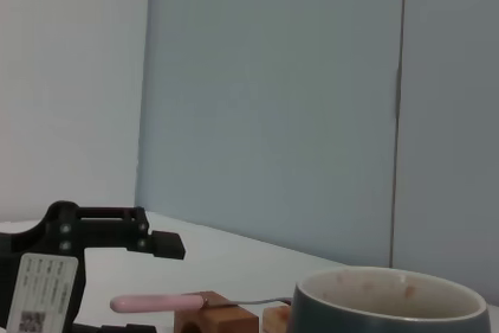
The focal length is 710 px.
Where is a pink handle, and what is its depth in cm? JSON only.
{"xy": [125, 305], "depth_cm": 41.2}
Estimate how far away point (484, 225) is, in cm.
62.0
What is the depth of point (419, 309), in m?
0.32
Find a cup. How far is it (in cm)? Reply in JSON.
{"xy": [354, 317], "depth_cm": 26.3}
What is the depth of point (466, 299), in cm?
30.0
